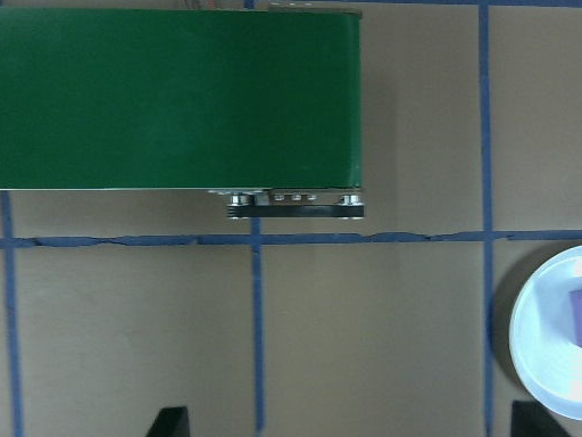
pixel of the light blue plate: (542,368)
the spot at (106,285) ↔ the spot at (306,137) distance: 25.0 cm
